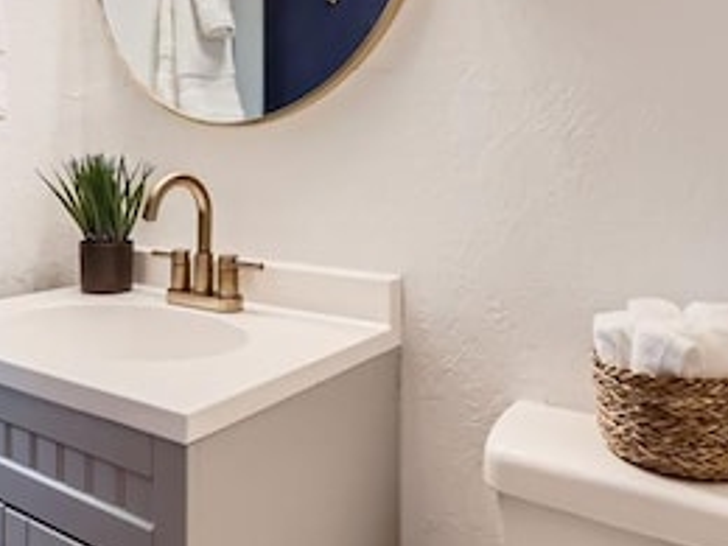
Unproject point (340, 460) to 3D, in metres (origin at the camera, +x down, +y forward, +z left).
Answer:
(0.24, 1.04, 0.04)

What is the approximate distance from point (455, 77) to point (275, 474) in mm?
587

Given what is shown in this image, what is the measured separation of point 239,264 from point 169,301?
143mm

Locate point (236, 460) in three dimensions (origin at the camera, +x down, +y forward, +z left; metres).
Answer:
(0.20, 0.84, 0.14)

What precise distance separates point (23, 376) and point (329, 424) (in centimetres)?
39

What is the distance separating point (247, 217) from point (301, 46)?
304mm

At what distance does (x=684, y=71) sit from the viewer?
3.13ft

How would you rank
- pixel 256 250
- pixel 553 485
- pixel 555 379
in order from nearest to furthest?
pixel 553 485 → pixel 555 379 → pixel 256 250

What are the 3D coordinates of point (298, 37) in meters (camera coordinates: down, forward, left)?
(-0.38, 1.18, 0.11)

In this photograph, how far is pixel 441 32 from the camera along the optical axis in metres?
1.08

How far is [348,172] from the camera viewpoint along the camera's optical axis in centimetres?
118

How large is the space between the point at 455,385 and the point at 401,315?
120mm

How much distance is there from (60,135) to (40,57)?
161mm

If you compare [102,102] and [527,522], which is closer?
[527,522]

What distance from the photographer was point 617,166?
1.00 metres

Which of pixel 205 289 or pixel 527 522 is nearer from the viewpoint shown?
pixel 527 522

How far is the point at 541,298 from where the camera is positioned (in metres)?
1.07

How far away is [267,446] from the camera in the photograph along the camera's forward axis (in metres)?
0.89

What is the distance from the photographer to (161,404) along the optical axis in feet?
2.52

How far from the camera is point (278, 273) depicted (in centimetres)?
122

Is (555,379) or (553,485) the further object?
(555,379)

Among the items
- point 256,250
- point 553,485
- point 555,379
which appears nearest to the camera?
point 553,485

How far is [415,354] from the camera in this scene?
1.16 m
